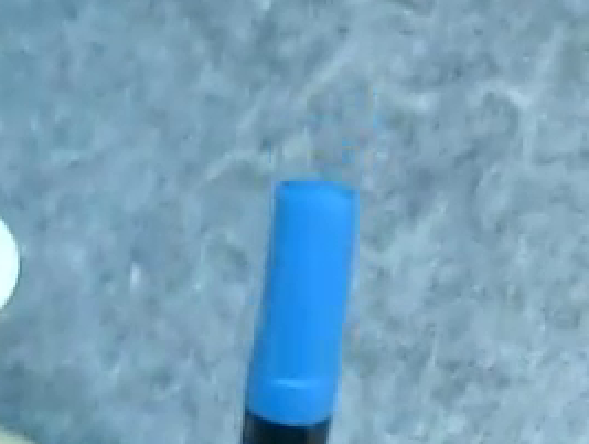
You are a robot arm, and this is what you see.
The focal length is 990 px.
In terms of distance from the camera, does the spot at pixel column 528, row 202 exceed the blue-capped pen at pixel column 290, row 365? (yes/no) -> yes
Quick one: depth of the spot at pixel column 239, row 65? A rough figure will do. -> 8 inches
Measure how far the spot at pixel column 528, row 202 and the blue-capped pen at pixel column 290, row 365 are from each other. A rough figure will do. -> 4 inches
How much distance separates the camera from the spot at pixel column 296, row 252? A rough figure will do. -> 4 inches
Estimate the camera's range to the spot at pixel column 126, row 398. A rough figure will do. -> 8 inches
